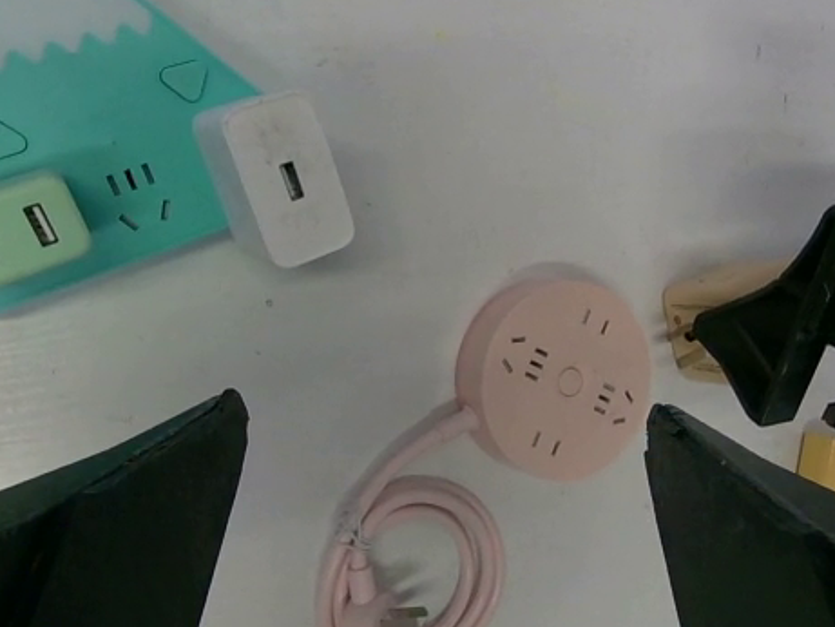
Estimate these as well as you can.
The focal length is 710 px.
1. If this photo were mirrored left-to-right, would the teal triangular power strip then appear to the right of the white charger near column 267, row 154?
Yes
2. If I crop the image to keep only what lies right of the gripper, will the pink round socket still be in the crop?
Yes
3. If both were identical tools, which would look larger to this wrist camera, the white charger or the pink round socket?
The white charger
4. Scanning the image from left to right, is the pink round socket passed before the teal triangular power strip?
No
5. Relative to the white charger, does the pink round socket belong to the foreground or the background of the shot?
The background
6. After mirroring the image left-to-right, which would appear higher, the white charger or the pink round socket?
The white charger
